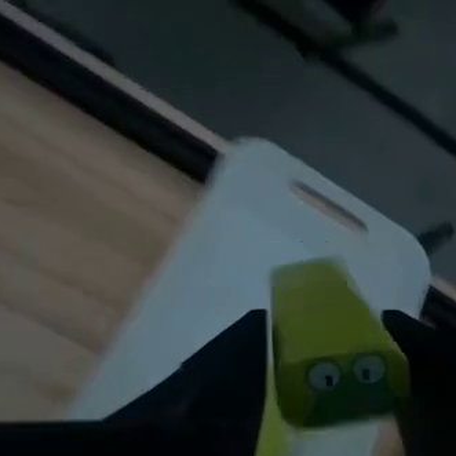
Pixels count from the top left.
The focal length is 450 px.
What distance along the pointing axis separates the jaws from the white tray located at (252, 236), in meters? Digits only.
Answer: 0.159
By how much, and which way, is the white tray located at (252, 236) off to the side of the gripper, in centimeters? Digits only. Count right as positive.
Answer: -3.0
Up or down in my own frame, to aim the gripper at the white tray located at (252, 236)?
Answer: down
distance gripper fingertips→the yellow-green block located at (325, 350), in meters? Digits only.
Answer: 0.027
